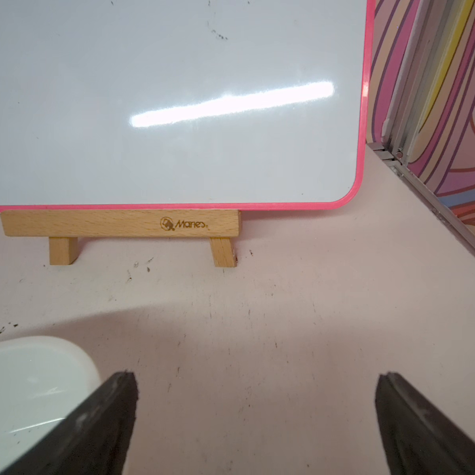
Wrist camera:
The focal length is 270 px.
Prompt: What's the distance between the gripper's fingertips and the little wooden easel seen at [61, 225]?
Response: 206 millimetres, roughly.

